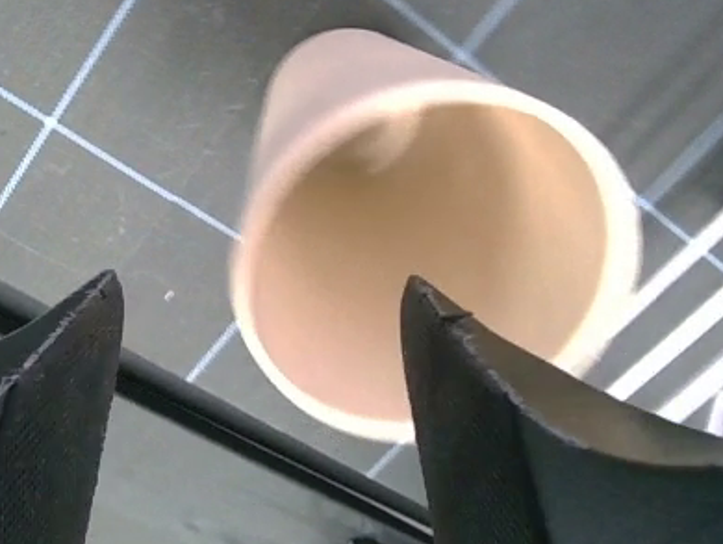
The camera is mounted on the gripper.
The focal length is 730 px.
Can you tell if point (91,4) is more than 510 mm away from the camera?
no

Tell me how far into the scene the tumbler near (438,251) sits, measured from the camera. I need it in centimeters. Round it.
around 23 cm

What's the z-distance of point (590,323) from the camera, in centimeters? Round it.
around 17 cm

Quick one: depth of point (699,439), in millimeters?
around 78 mm

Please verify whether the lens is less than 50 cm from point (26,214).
yes

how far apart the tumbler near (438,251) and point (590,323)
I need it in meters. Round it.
around 0.06 m

